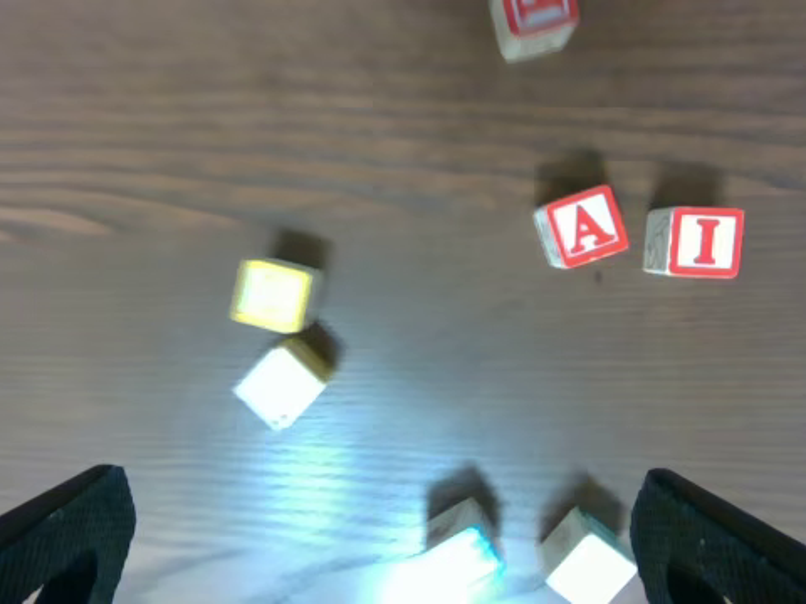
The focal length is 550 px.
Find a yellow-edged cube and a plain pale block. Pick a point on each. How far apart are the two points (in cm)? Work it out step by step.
Yellow-edged cube: pixel (277, 284), depth ≈ 25.7 cm
Plain pale block: pixel (591, 569), depth ≈ 25.5 cm
Gap in the image plane ≈ 20.0 cm
Depth gap = 25.7 - 25.5 = 0.2 cm
Distance = sqrt(gap in the image plane^2 + depth gap^2) = sqrt(20.0^2 + 0.2^2) = 20.0 cm
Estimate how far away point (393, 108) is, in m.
0.273
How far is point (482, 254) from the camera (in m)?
0.275
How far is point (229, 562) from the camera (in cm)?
30.7
